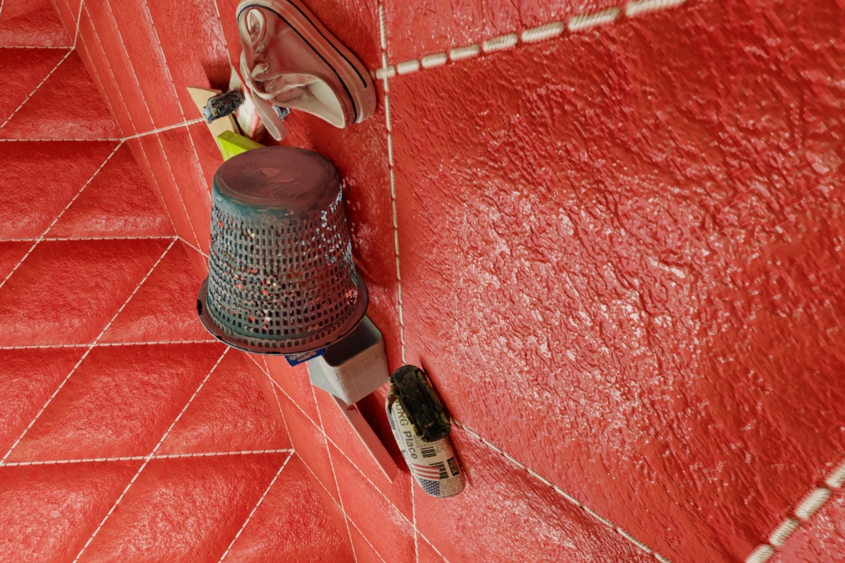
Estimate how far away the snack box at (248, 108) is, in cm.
110.4
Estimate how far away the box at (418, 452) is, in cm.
105.6
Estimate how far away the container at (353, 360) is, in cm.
113.8
